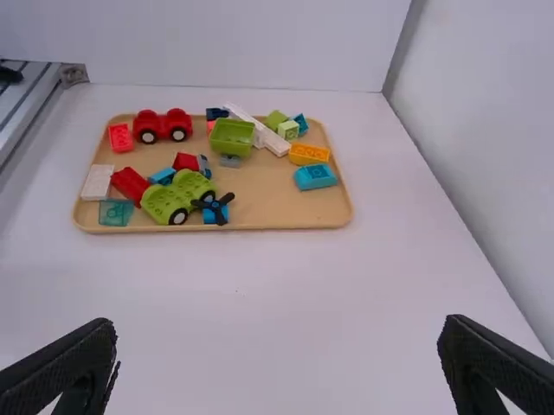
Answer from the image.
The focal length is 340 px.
For the white plate and the green bin-shaped block, whose distance to the camera is larger?
(1) the green bin-shaped block
(2) the white plate
=> 1
Tell me how wide the blue brick near (315,176) is.
(1) 4.1 centimeters
(2) 1.5 centimeters
(3) 0.9 centimeters
(4) 2.5 centimeters
=> 1
how big is the blue brick near (315,176) lengthwise
(1) 3.5 centimeters
(2) 6.2 centimeters
=> 2
how wide is the green bin-shaped block, more than 9 centimeters?
(1) Yes
(2) No
=> 2
Tell me how far it is between the green bin-shaped block near (233,137) and the orange-yellow brick near (310,153).
(1) 21.4 centimeters
(2) 12.7 centimeters
=> 2
